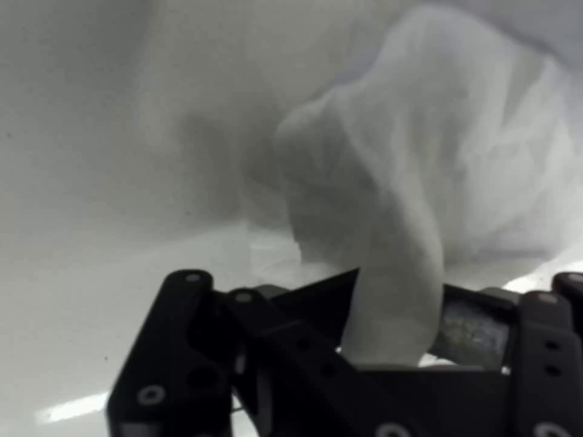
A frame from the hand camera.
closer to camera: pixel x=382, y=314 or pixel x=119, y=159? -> Pixel x=382, y=314
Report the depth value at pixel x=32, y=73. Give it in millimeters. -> Approximately 163 mm
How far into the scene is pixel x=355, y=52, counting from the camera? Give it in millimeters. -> Approximately 160 mm
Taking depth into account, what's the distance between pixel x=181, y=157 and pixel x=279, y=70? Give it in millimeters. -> Approximately 49 mm
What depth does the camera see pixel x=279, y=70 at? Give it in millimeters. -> Approximately 162 mm
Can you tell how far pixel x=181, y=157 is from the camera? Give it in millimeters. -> Approximately 170 mm
